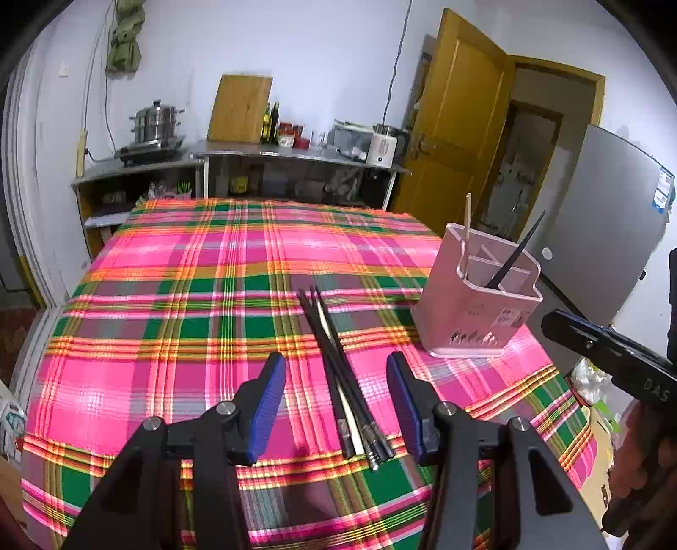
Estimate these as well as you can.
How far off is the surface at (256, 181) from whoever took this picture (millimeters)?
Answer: The surface at (256, 181) sits about 1410 millimeters away.
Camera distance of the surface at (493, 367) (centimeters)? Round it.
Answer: Around 30 centimeters.
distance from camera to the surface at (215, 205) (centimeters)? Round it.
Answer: Roughly 53 centimeters from the viewpoint.
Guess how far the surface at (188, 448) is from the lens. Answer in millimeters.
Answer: I'd estimate 60 millimeters.
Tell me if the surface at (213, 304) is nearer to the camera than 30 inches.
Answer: yep
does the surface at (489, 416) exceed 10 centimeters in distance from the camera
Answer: yep
